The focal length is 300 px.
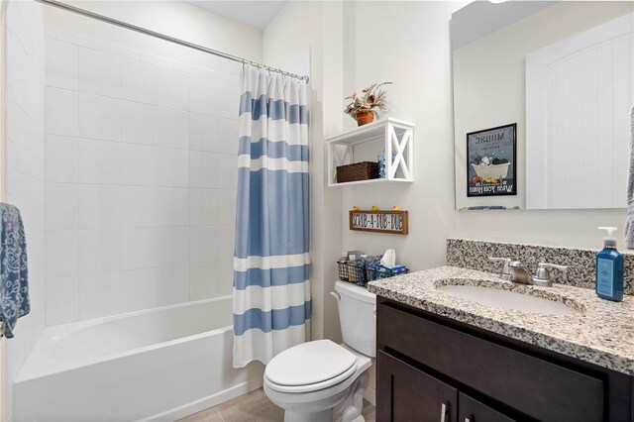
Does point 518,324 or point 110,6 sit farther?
point 110,6

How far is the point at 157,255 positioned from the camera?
2.24 m

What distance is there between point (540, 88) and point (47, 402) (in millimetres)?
2481

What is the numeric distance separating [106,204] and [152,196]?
28 cm

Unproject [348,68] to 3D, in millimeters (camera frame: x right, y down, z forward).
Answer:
(210, -956, 2031)

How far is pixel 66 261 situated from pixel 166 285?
2.07 feet

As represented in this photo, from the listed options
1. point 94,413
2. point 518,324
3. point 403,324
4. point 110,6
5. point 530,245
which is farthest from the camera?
point 110,6

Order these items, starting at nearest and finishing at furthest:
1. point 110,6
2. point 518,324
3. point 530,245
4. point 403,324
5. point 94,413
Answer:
1. point 518,324
2. point 403,324
3. point 530,245
4. point 94,413
5. point 110,6

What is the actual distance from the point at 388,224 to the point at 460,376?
98 centimetres

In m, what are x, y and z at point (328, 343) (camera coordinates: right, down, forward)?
(0.06, 0.70, 1.60)

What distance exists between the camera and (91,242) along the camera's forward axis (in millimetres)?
2012

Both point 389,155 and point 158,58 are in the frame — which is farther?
point 158,58

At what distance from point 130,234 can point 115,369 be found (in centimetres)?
94

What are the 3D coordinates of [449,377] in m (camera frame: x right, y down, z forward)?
(0.37, 0.47, 0.84)

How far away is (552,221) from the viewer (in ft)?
3.68

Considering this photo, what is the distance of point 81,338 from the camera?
6.17ft

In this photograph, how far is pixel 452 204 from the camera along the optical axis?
1432 mm

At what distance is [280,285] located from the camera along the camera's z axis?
1.88 m

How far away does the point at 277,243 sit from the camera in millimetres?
1880

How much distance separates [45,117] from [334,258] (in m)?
2.00

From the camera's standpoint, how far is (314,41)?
204cm

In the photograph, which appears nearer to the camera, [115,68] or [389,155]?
[389,155]

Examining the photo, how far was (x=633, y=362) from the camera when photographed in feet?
1.75
